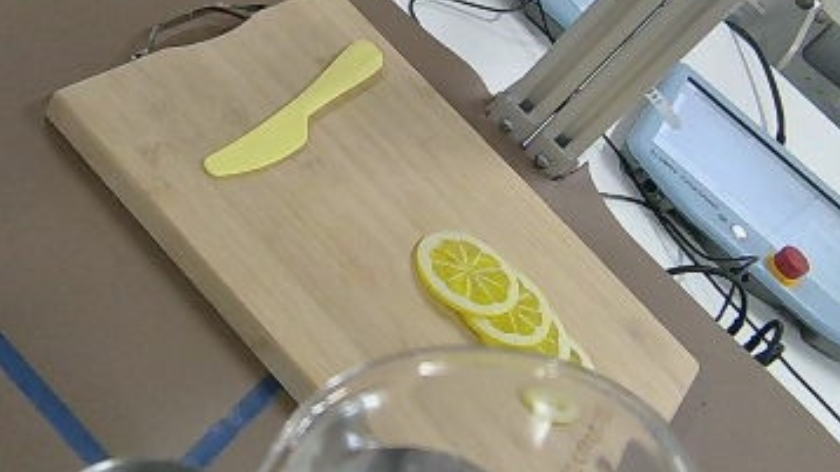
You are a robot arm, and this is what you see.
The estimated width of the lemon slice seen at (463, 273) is 5.8 cm.
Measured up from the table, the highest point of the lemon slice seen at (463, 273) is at 2.8 cm.
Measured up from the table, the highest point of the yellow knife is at 2.4 cm.
